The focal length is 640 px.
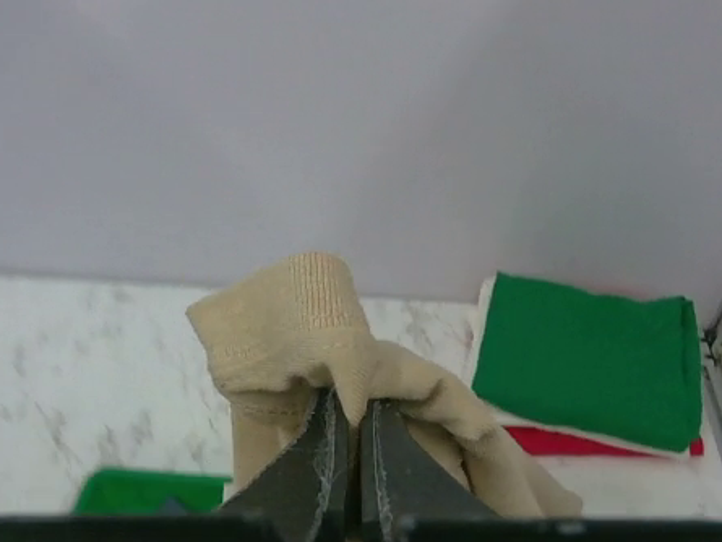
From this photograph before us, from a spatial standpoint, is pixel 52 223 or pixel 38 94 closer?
pixel 38 94

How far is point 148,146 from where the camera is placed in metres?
0.780

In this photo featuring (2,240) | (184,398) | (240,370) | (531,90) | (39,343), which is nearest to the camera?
(240,370)

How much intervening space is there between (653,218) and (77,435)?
73.3 cm

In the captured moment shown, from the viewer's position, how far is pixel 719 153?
0.693 metres

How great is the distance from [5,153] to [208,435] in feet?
1.465

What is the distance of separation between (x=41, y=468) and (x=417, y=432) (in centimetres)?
70.0

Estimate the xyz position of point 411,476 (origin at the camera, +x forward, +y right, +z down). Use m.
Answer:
(0.088, 0.007, 0.029)

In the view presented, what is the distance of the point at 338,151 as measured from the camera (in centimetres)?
75.3

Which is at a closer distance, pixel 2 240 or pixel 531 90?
pixel 531 90

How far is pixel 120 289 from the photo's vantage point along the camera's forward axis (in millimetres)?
928

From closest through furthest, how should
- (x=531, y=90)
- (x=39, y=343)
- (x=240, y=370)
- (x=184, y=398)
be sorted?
(x=240, y=370) → (x=531, y=90) → (x=184, y=398) → (x=39, y=343)

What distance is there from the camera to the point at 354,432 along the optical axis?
0.362 feet

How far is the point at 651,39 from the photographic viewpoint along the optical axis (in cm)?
62.4

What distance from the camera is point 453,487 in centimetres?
8.5

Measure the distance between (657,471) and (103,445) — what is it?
62.8cm

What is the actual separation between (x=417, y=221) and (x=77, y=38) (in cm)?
43.7

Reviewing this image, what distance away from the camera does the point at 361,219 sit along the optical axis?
32.06 inches

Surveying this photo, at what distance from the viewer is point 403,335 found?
2.759ft

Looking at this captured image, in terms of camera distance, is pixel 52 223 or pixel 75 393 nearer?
pixel 75 393

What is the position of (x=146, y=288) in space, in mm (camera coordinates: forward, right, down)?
(929, -314, 26)

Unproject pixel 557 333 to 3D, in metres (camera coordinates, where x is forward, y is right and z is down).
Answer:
(0.711, 0.222, 0.071)

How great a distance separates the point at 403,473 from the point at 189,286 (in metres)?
0.877
